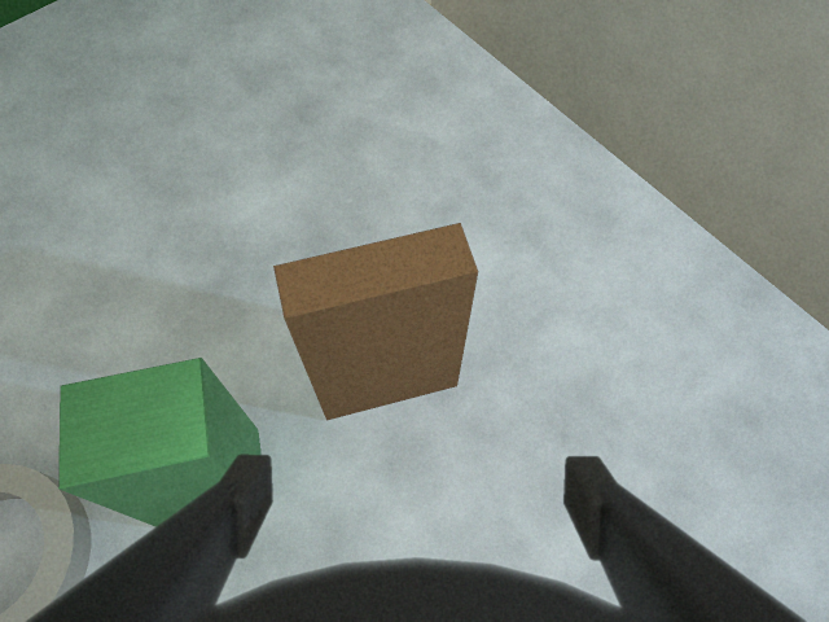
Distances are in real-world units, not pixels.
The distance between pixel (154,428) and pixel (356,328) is 11 centimetres.
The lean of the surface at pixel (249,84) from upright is 90°.
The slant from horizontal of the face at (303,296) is 0°.
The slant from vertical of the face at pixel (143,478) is 0°.
